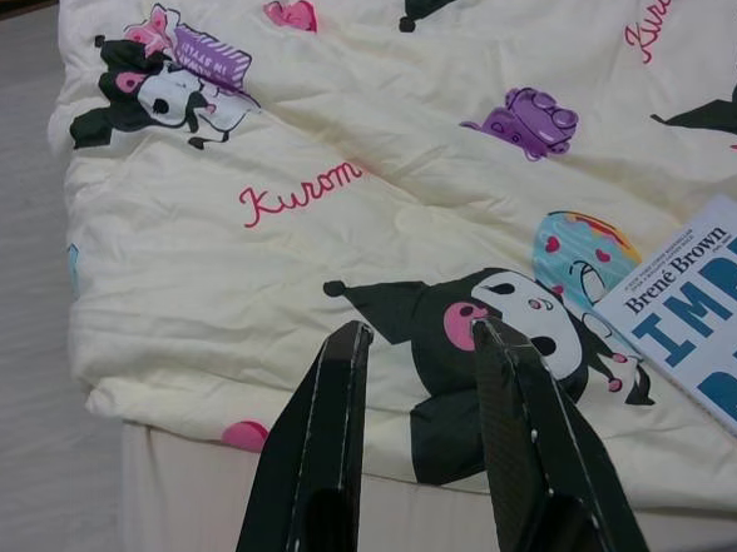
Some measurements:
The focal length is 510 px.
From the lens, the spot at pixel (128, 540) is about 386 mm away.
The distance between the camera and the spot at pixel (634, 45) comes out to 552 mm.
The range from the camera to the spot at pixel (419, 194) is 478 mm.
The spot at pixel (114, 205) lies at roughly 502 mm from the camera.
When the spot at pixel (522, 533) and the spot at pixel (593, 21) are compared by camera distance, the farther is the spot at pixel (593, 21).
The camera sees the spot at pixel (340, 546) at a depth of 74 mm.
